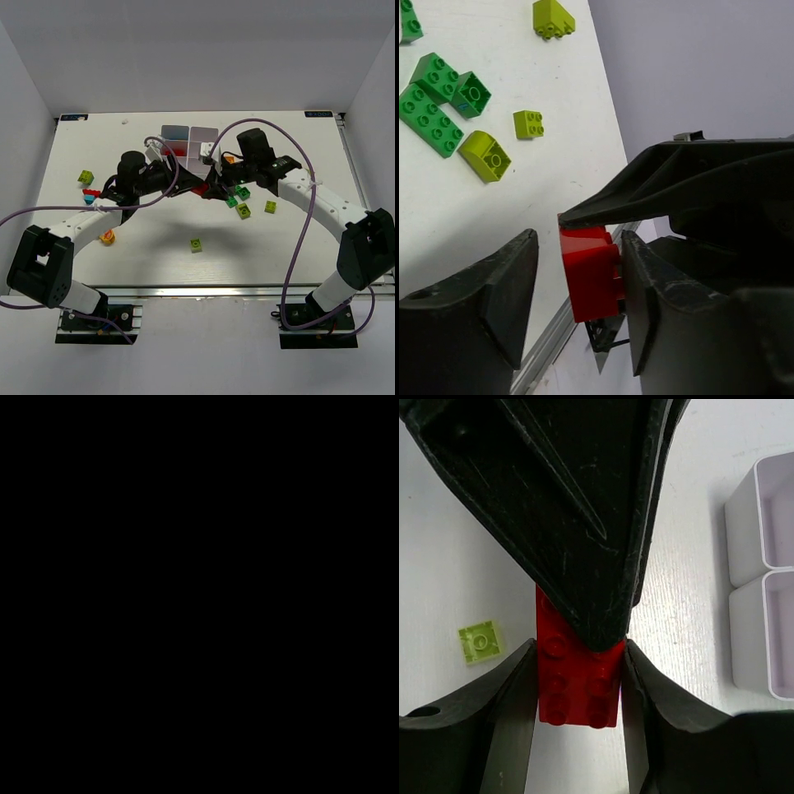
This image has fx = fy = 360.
Is the red lego located at x=577, y=694 less than 8.5 inches out from the lens?
Answer:
yes
Could you estimate how far the white containers located at x=744, y=520 is from the camera?
Answer:
About 12.1 inches from the camera.
Camera distance of pixel x=565, y=556?
Answer:
I'd say 4.1 inches.
what depth is pixel x=775, y=422 at
Answer:
Roughly 14.8 inches.
Along the viewing direction, how far away is pixel x=425, y=618?
Answer:
About 12.9 inches from the camera.
What's the distance to pixel x=420, y=558 from the camera position?
Answer:
Somewhere near 13.4 inches.
In this picture, how far from the camera is pixel x=754, y=446?
Answer:
It's 14.6 inches away.
what depth is pixel x=675, y=507 at
Answer:
Roughly 14.0 inches.
